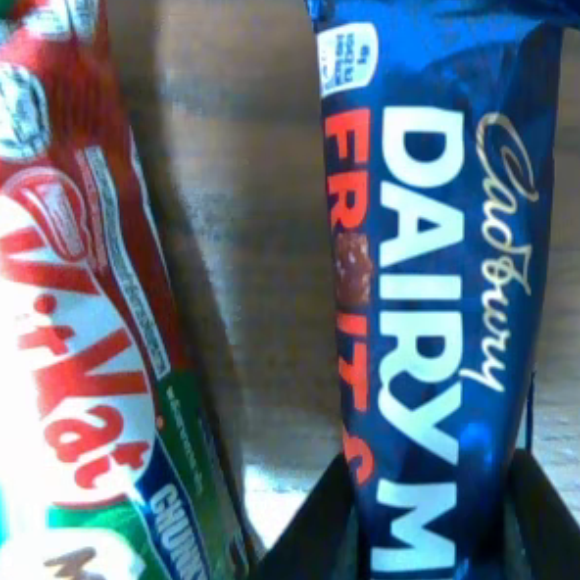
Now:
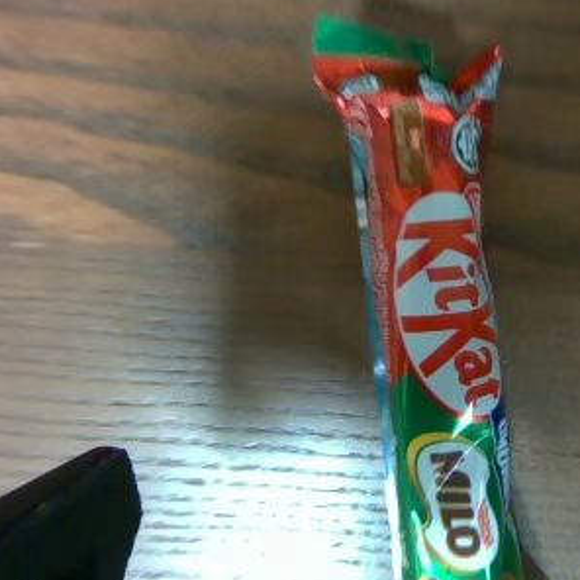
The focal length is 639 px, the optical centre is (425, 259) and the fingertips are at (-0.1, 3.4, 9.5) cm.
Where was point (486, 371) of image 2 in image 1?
[111, 435]
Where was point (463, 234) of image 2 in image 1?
[17, 254]
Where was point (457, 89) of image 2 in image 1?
[11, 17]
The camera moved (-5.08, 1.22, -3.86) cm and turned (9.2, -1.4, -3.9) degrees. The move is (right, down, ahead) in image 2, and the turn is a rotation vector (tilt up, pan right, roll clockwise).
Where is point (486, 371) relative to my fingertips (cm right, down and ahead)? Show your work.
Same point in image 1: (111, 435)
Lens distortion: small
With the camera's turn undone = (111, 435) rotated by (-9.2, 1.4, 3.9) degrees = (98, 526)
Disparity in x = 98 - 486 = -388 px
Pixels from centre = 98 - 425 = -327 px
Depth = (focal length * move right - pixels from centre * move ahead) / disparity = (639 * (-5.08) - (-327) * (-3.86)) / (-388) = (-3246.12 - 1262.22) / (-388) = -4508.34 / (-388) = 11.6 cm
Right of the camera = (x - centre x) * depth / focal length = (486 - 425) * 11.6 / 639 = 1.1 cm
Down from the camera = (y - centre y) * depth / focal length = (371 - 259) * 11.6 / 639 = 2.0 cm
Offset = (right, down, depth) - fingertips = (1.1, 2.0, 11.6) - (-0.1, 3.4, 9.5) = (1.2, -1.4, 2.1) cm
Between the fingers? no
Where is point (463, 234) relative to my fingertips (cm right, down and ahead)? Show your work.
Same point in image 1: (17, 254)
Lens distortion: small
With the camera's turn undone = (17, 254) rotated by (-9.2, 1.4, 3.9) degrees = (33, 329)
Disparity in x = 33 - 463 = -430 px
Pixels from centre = 33 - 425 = -392 px
Depth = (focal length * move right - pixels from centre * move ahead) / disparity = (639 * (-5.08) - (-392) * (-3.86)) / (-430) = (-3246.12 - 1513.12) / (-430) = -4759.24 / (-430) = 11.1 cm
Right of the camera = (x - centre x) * depth / focal length = (463 - 425) * 11.1 / 639 = 0.7 cm
Down from the camera = (y - centre y) * depth / focal length = (234 - 259) * 11.1 / 639 = -0.4 cm
Offset = (right, down, depth) - fingertips = (0.7, -0.4, 11.1) - (-0.1, 3.4, 9.5) = (0.8, -3.8, 1.6) cm
Between the fingers? no
